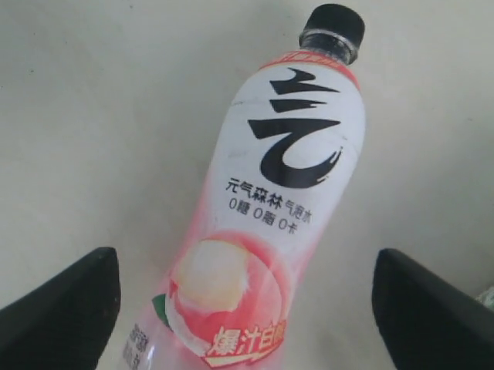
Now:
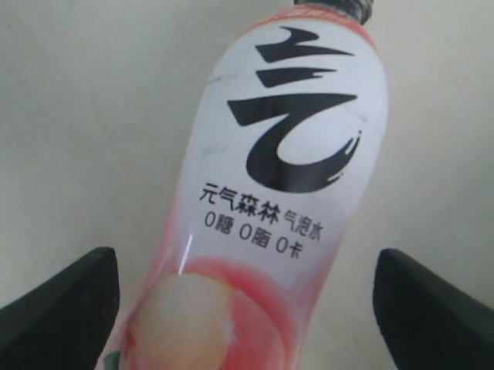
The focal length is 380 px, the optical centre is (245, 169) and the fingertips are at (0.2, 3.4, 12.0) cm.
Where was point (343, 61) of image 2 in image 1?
[332, 96]
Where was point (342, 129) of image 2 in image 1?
[328, 145]
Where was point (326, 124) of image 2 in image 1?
[317, 141]
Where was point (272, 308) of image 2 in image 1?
[274, 268]
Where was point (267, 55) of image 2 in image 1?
[277, 89]
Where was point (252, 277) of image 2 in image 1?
[261, 245]
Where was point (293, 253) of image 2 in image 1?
[290, 230]
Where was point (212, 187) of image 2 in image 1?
[235, 181]
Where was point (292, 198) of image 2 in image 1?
[291, 192]
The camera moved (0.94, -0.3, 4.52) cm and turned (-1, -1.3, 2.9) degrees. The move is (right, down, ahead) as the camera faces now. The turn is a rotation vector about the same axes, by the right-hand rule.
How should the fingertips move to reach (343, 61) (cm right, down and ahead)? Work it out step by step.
Match in image 1: (332, 96)
Lens distortion: small
Without the rotation = (332, 96) rotated by (1, 1.3, -2.9) degrees = (337, 84)
Parallax in y = 84 - 61 = 23 px
Pixels from centre = 84 - 169 = -85 px
Depth = (focal length * move down - pixels from centre * move ahead) / parallax = (380 * (-0.3) - (-85) * 4.52) / 23 = (-114 - (-384.2)) / 23 = 270.2 / 23 = 11.7 cm
Right of the camera = (x - centre x) * depth / focal length = (343 - 245) * 11.7 / 380 = 3.0 cm
Down from the camera = (y - centre y) * depth / focal length = (61 - 169) * 11.7 / 380 = -3.3 cm
Offset = (right, down, depth) - fingertips = (3.0, -3.3, 11.7) - (0.2, 3.4, 12.0) = (2.8, -6.7, -0.3) cm
Is that point where the fingertips would close? no
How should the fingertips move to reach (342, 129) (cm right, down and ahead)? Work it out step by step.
Match in image 1: (328, 145)
Lens distortion: small
Without the rotation = (328, 145) rotated by (1, 1.3, -2.9) degrees = (336, 134)
Parallax in x = 336 - 342 = -6 px, too small to triangulate
Estimated depth ≈ 11.4 cm
Right of the camera = (x - centre x) * depth / focal length = (342 - 245) * 11.4 / 380 = 2.9 cm
Down from the camera = (y - centre y) * depth / focal length = (129 - 169) * 11.4 / 380 = -1.2 cm
Offset = (right, down, depth) - fingertips = (2.9, -1.2, 11.4) - (0.2, 3.4, 12.0) = (2.7, -4.6, -0.6) cm
Is that point where the fingertips would close? no
